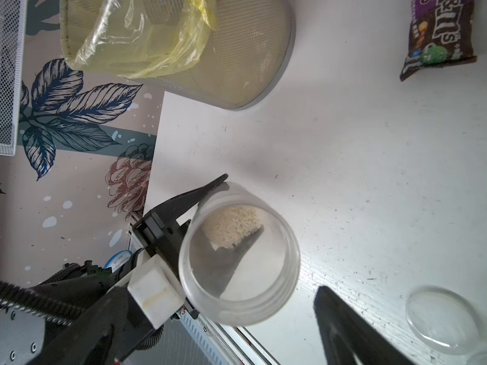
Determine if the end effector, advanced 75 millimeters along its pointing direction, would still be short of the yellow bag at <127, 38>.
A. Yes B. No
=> A.
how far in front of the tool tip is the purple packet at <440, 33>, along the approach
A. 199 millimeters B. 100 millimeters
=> A.
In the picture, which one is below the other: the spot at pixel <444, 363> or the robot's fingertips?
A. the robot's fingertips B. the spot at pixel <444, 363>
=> B.
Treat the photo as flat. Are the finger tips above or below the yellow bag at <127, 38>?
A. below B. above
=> A.
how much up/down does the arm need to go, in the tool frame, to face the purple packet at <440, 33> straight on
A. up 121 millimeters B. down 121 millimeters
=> A.
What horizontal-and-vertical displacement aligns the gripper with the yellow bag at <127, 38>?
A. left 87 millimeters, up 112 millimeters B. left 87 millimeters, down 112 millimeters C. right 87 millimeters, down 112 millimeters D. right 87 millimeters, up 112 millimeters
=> A.
